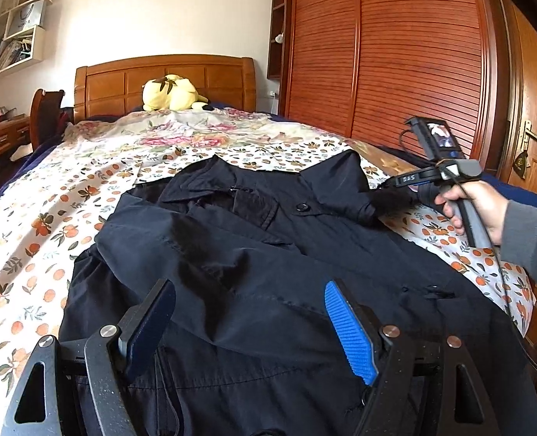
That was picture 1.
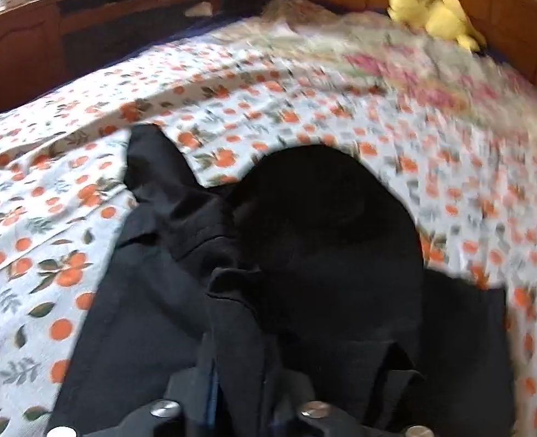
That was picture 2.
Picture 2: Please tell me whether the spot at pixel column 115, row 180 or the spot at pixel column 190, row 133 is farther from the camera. The spot at pixel column 190, row 133
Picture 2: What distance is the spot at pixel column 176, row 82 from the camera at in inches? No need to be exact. 25 in
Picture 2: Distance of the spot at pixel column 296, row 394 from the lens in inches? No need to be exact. 3 in
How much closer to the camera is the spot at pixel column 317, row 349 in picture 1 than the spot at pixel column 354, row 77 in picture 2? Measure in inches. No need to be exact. 24 in
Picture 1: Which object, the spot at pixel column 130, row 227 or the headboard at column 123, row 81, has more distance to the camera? The headboard at column 123, row 81
